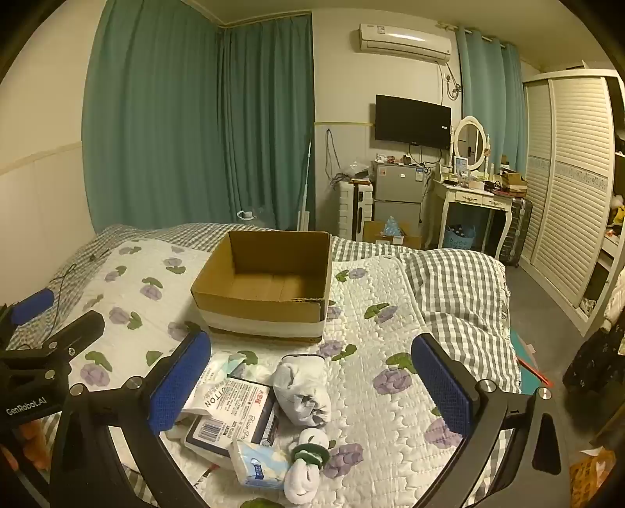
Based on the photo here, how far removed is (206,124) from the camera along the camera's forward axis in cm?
166.0

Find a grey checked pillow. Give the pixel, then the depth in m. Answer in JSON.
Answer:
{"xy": [457, 289], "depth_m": 0.364}

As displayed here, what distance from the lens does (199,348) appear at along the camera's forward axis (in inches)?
3.63

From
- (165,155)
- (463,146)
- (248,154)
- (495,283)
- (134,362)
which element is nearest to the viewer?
(134,362)

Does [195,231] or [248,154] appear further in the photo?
[248,154]

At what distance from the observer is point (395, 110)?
1.644 metres

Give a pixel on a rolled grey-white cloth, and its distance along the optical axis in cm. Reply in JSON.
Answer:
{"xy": [301, 391], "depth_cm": 21.9}

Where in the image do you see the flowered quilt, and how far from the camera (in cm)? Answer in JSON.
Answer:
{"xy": [371, 391], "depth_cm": 24.5}

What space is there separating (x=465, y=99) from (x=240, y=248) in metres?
2.293

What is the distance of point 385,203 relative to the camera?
1744 mm

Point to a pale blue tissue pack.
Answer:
(258, 467)

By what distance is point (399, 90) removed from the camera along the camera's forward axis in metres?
1.590

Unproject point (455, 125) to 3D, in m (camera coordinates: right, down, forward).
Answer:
(1.277, -1.222, 1.610)

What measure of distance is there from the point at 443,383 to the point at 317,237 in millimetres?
399

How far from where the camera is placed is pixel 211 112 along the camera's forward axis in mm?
1700

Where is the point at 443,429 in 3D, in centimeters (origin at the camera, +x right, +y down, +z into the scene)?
(11.9, 15.0, 15.5)

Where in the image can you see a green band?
[315, 458]

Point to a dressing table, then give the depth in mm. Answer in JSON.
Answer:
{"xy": [473, 199], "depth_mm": 1542}

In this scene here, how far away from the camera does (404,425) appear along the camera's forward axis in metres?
0.179

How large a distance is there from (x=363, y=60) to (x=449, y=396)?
2366 mm

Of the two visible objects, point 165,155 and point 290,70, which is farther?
point 290,70

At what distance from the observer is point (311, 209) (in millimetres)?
2225

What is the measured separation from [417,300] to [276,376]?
0.254 m
